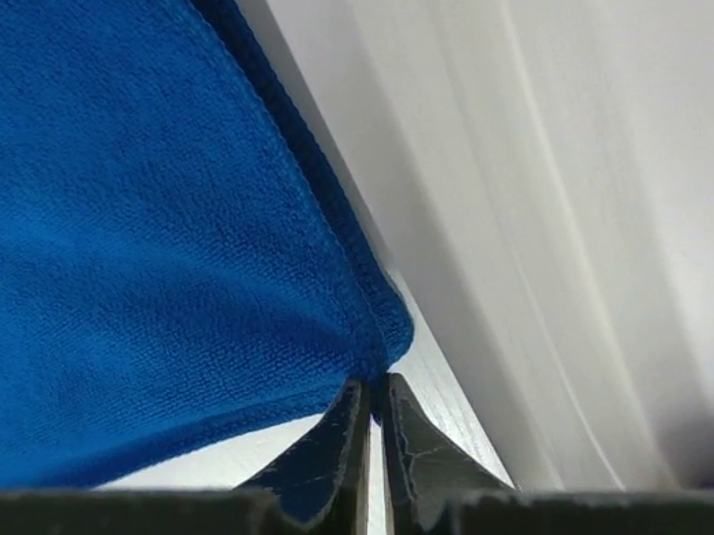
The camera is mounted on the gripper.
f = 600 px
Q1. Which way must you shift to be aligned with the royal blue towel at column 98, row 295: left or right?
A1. Left.

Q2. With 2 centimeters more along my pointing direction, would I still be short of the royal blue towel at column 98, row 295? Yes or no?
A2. Yes.

